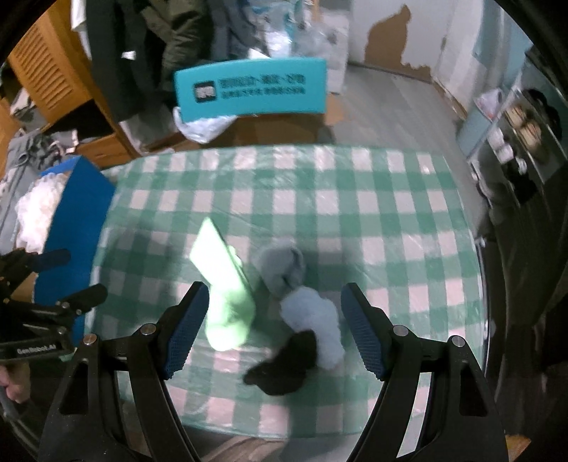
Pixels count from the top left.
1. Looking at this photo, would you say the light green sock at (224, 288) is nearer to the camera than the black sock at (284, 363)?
no
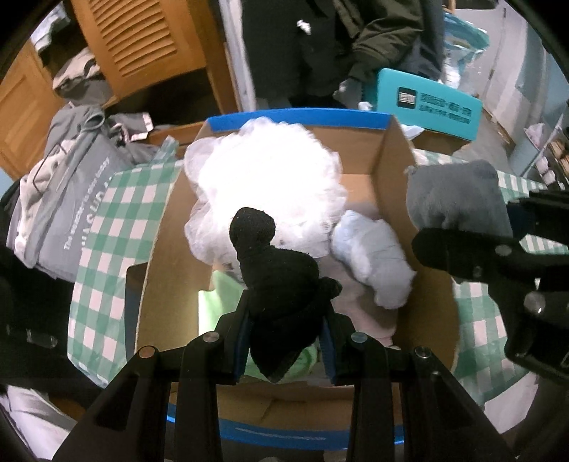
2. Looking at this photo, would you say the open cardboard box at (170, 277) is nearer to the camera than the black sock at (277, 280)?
no
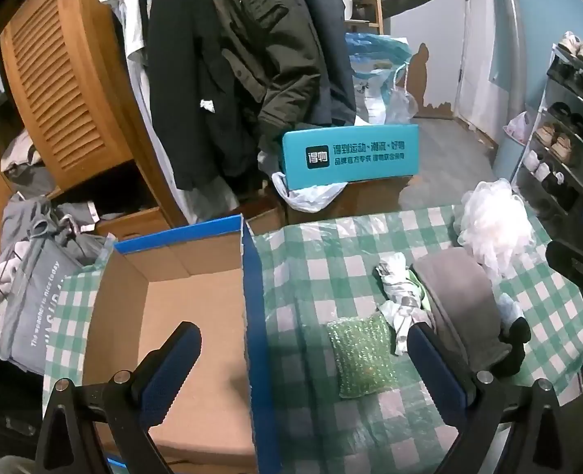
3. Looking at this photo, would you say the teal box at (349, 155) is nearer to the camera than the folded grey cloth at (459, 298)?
no
